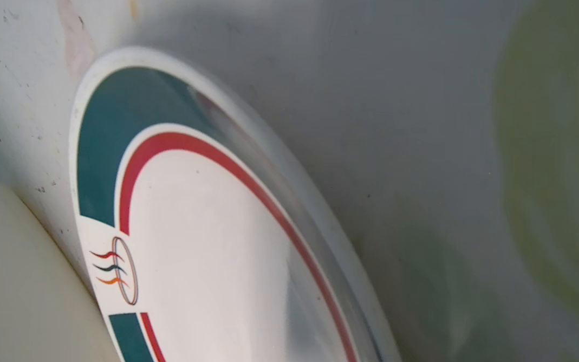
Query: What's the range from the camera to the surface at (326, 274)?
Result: 7.9 cm
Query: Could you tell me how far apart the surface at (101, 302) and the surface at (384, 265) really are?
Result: 16.2 cm
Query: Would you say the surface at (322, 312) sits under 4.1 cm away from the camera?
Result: no
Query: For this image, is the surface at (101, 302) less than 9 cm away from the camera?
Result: no
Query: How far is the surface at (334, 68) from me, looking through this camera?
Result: 8.1 cm
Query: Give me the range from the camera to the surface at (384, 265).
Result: 8.1 cm
